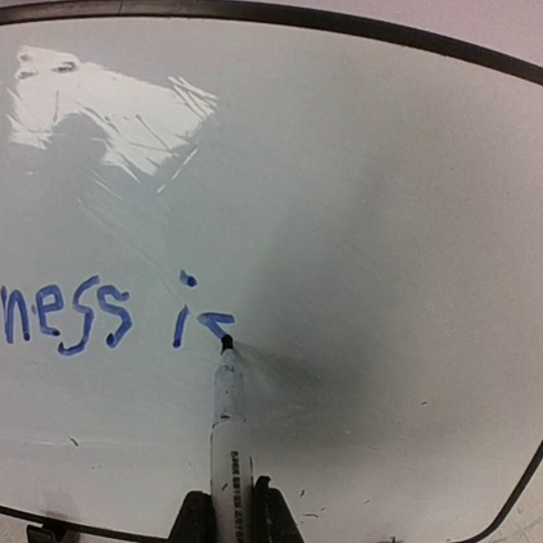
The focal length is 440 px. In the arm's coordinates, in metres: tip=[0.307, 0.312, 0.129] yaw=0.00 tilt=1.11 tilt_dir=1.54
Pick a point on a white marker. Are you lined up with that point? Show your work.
White marker: at (232, 482)
Where the gripper would land if it went straight down: (240, 510)
Error right in the image: about -0.002 m
Error up in the image: about 0.005 m
Image right, in the arm's axes = (cos(yaw), sin(yaw)) = (cos(0.00), sin(0.00)) = (1.000, 0.000)
Image up, in the arm's axes = (-sin(yaw), cos(yaw)) = (0.000, 1.000)
Move = error right * image right + error up * image up = -0.002 * (1.000, 0.000) + 0.005 * (0.000, 1.000) = (-0.002, 0.005) m
Goal = tip + move = (0.307, 0.312) + (-0.002, 0.005) = (0.305, 0.317) m
Distance to move = sqrt((-0.002)^2 + 0.005^2) = 0.005 m
Lined up (within 0.02 m)? 0.005 < 0.02, so yes
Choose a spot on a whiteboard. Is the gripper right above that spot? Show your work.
Whiteboard: at (102, 193)
Where the gripper would land if it went straight down: (240, 510)
Error right in the image: about -0.038 m
Error up in the image: about 0.074 m
Image right, in the arm's axes = (cos(yaw), sin(yaw)) = (cos(0.00), sin(0.00)) = (1.000, 0.000)
Image up, in the arm's axes = (-sin(yaw), cos(yaw)) = (0.000, 1.000)
Move = error right * image right + error up * image up = -0.038 * (1.000, 0.000) + 0.074 * (0.000, 1.000) = (-0.038, 0.074) m
Goal = tip + move = (0.307, 0.312) + (-0.038, 0.074) = (0.269, 0.386) m
Distance to move = sqrt((-0.038)^2 + 0.074^2) = 0.083 m
Lined up (within 0.02 m)? 0.083 >= 0.02, so no
